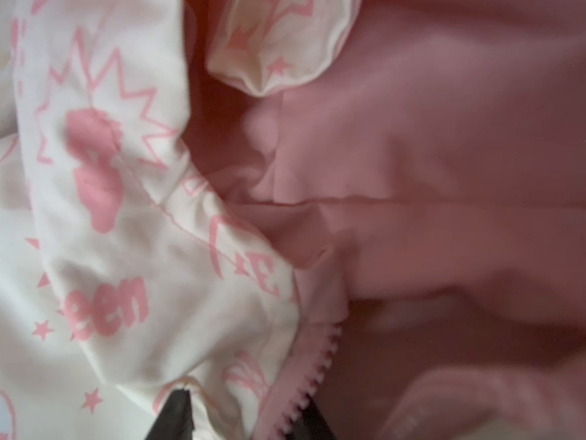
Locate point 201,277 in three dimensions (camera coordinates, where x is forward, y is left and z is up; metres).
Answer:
(0.095, 0.027, -0.016)

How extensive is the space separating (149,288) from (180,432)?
37mm

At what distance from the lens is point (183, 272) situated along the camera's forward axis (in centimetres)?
9.4

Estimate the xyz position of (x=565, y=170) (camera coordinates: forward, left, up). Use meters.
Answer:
(0.082, -0.056, 0.010)

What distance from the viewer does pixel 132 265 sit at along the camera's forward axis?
0.297ft

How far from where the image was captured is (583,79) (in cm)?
7.9

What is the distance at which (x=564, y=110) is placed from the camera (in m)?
0.08

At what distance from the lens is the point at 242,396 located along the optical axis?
0.10m

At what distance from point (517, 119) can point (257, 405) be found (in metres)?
0.09

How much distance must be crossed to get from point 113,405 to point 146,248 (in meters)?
0.07

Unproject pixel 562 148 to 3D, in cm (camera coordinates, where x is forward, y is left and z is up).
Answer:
(8.2, -5.5, 1.4)

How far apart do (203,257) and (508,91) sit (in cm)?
8.2

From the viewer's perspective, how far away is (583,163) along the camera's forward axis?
81mm

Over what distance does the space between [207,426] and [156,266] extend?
0.04 meters

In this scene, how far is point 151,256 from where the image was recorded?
92 millimetres

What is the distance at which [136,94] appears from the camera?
7.3cm

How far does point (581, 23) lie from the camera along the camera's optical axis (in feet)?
0.26
